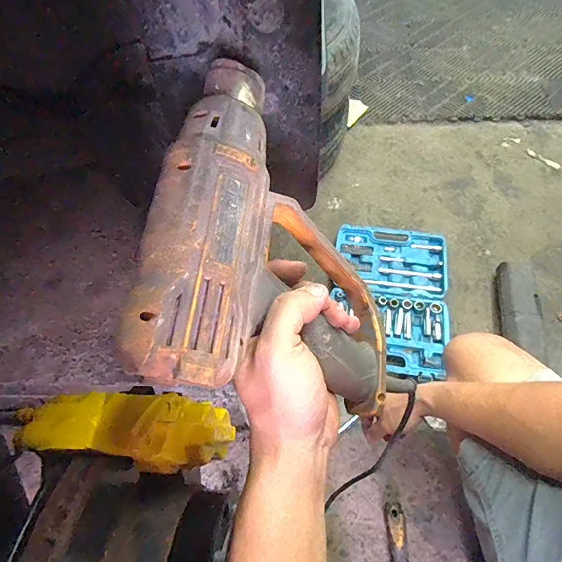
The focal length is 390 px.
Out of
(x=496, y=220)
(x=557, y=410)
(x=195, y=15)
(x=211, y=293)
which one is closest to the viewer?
(x=211, y=293)

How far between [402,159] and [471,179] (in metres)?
0.207

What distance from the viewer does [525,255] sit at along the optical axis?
99.3 centimetres

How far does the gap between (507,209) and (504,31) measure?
0.883m

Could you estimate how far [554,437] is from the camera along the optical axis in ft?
1.377

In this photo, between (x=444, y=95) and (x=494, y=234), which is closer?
(x=494, y=234)

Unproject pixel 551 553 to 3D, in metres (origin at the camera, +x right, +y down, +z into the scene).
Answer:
(0.285, 0.287, 0.411)

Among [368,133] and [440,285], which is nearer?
[440,285]

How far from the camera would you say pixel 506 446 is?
48.2 centimetres

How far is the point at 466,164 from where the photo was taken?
117.1 centimetres

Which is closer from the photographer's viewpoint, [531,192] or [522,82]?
[531,192]

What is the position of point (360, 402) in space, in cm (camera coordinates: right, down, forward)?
(5.8, 8.9, 28.5)

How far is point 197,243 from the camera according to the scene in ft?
0.700

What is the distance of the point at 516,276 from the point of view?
88.9cm

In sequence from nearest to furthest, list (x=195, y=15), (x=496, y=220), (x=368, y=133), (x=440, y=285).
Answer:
(x=195, y=15) < (x=440, y=285) < (x=496, y=220) < (x=368, y=133)

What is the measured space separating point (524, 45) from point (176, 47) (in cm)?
156.5

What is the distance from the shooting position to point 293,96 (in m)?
0.400

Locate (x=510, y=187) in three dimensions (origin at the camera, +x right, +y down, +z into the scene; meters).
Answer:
(0.648, -0.265, 1.100)

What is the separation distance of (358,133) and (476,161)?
36.6cm

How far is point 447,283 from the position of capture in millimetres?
933

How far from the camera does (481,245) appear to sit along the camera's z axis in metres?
1.020

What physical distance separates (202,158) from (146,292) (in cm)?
8.7

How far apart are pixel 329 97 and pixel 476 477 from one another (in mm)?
798
